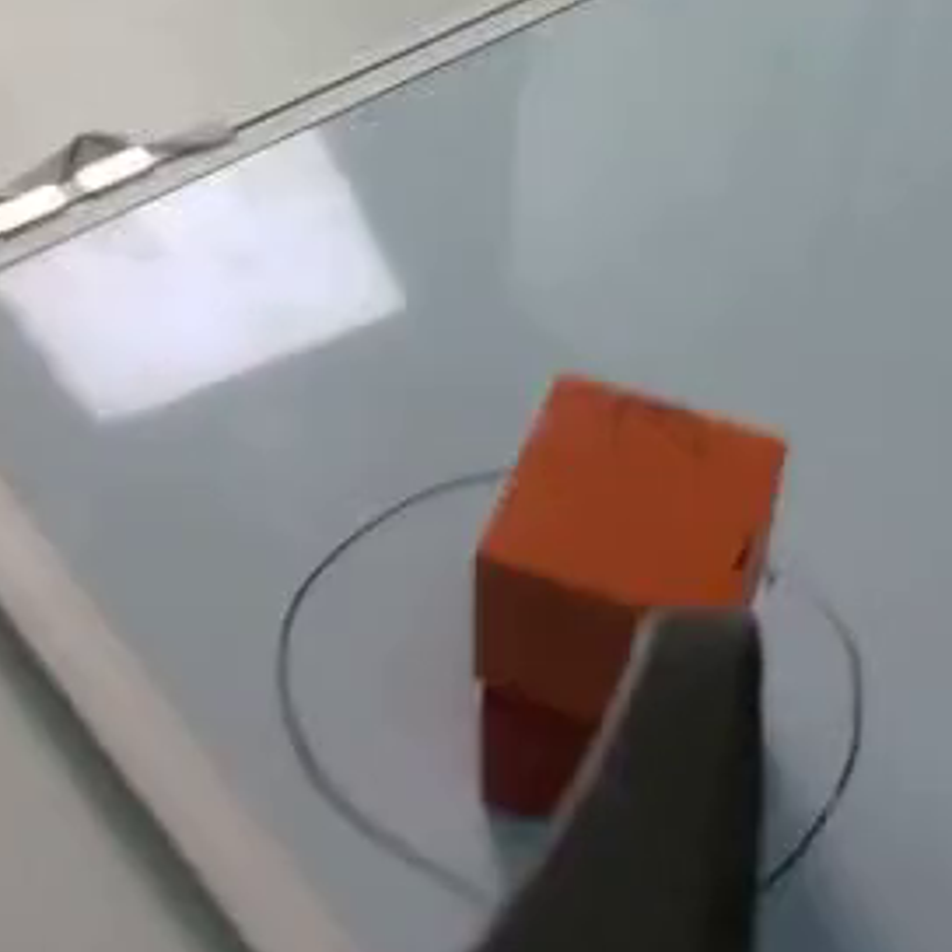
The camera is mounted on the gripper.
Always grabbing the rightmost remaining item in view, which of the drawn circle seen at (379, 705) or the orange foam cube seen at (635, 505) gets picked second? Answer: The drawn circle.
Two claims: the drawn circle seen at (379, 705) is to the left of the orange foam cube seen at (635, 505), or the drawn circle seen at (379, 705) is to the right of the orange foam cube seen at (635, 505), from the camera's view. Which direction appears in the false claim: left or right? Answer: Right.
